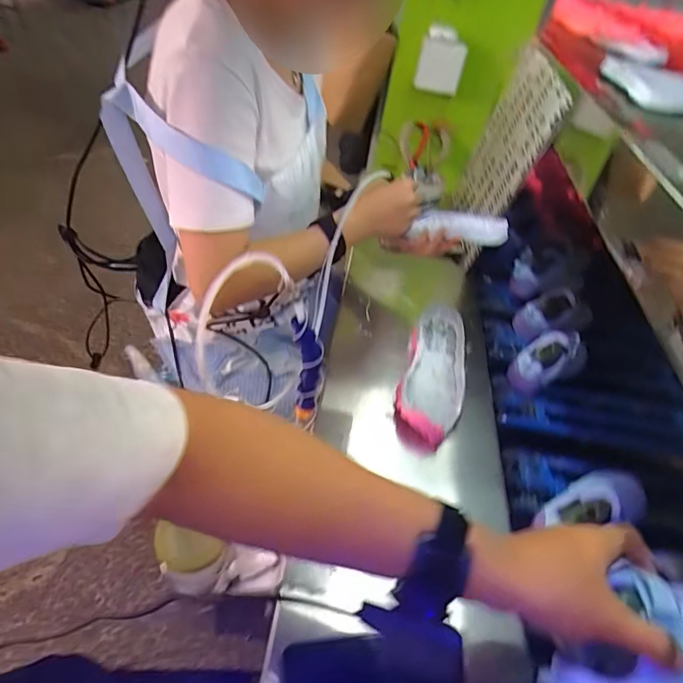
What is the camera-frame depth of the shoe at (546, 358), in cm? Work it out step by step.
Edge pixels: (507, 379), (583, 344)
Real size across the view ≈ 13.2 cm
Size in the image = √((583 − 507)² + (379 − 344)²) = 84 px
Focal length ≈ 470 px
Distance = focal length × real size / size in the image = 470 × 13.2 / 84 = 73.9 cm
